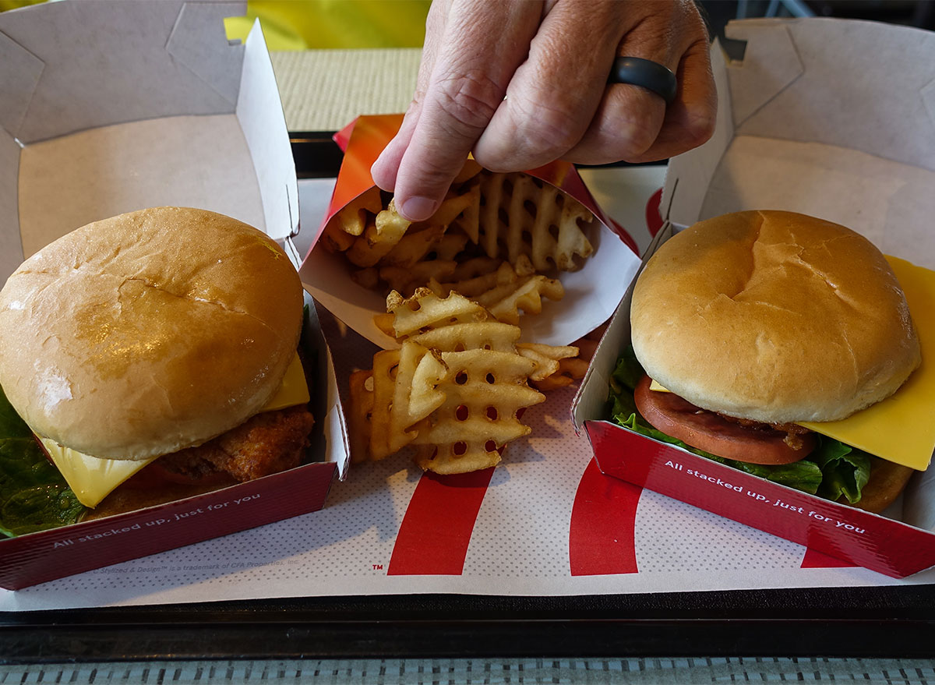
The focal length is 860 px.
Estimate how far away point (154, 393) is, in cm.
25.4
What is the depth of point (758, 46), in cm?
43.0
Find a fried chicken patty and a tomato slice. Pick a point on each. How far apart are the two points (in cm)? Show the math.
Fried chicken patty: at (248, 447), depth ~ 27.3 cm
Tomato slice: at (716, 430), depth ~ 28.9 cm
Offset across the image ~ 15.3 cm
Depth offset = 28.9 - 27.3 = 1.6 cm
Distance = sqrt(offset across the image**2 + depth offset**2) = sqrt(15.3**2 + 1.6**2) = 15.4 cm
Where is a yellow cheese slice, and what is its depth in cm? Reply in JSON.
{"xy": [118, 471], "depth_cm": 26.8}
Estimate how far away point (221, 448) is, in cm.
27.7
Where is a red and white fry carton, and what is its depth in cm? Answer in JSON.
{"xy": [538, 327], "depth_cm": 36.2}
